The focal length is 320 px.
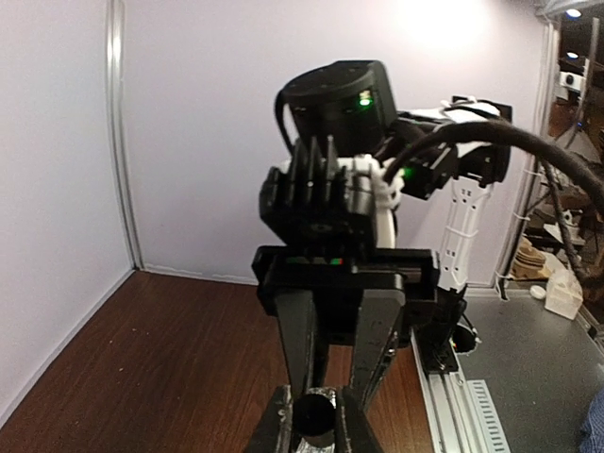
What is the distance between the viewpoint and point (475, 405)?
0.442 m

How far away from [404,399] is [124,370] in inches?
19.66

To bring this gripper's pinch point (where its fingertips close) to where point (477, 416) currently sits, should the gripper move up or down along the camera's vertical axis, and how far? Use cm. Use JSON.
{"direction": "down", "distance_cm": 24.7}

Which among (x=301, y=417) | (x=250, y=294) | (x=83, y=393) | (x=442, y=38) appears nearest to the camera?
(x=301, y=417)

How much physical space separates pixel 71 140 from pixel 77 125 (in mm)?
39

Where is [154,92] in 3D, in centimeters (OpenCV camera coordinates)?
(-37.2, -34.3, 64.2)

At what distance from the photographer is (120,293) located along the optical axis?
0.687 metres

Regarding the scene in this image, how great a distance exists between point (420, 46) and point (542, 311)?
0.711 meters

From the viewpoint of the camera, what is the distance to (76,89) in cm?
51.8

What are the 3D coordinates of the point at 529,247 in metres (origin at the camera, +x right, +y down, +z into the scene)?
(0.685, 0.036, 0.831)

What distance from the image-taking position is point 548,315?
2.127 feet

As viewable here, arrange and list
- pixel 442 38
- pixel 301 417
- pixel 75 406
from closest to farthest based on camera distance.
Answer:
pixel 301 417 → pixel 75 406 → pixel 442 38

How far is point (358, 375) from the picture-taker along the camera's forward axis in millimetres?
129

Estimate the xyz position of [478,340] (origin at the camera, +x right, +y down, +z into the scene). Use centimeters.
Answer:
(35.8, 22.1, 58.6)

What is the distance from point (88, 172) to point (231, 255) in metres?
0.418

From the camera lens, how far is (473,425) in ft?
1.334

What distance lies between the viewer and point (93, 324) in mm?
575

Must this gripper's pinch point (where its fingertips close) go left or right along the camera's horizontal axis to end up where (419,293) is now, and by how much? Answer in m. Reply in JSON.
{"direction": "right", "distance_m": 0.058}

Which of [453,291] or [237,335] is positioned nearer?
[453,291]

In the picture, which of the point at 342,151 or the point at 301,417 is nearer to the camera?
the point at 301,417

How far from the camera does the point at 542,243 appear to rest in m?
1.073

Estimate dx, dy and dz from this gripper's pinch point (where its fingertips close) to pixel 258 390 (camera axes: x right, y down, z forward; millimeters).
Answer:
(-88, 203, 389)

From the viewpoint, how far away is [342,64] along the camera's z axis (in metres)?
0.188

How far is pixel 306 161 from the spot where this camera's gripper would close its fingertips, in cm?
7.5

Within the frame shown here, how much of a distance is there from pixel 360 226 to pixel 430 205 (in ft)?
2.119

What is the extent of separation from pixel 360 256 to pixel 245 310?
567 mm

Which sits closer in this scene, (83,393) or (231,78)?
(83,393)
